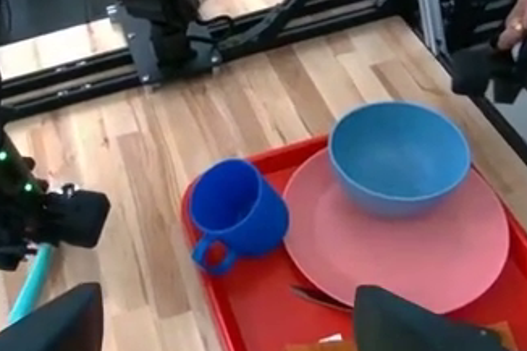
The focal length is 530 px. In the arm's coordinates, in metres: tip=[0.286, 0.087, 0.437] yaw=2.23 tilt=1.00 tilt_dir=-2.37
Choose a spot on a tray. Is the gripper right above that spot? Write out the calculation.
Tray: pixel (235, 350)
Where the gripper would land: below the picture
Offset right in the picture ≈ -0.039 m
Offset up in the picture ≈ 0.165 m
Picture right, in the arm's axes = (cos(yaw), sin(yaw)) = (cos(2.23), sin(2.23)) = (-0.612, 0.790)
Picture up, in the arm's axes = (-sin(yaw), cos(yaw)) = (-0.790, -0.612)
Move = offset right × picture right + offset up × picture up = -0.039 × (-0.612, 0.790) + 0.165 × (-0.790, -0.612) = (-0.106, -0.132) m
Target = tip + move = (0.286, 0.087) + (-0.106, -0.132) = (0.180, -0.045) m
Distance to move = √((-0.106)² + (-0.132)²) = 0.169 m
Lined up (within 0.02 m)? 0.169 ≥ 0.02, so no
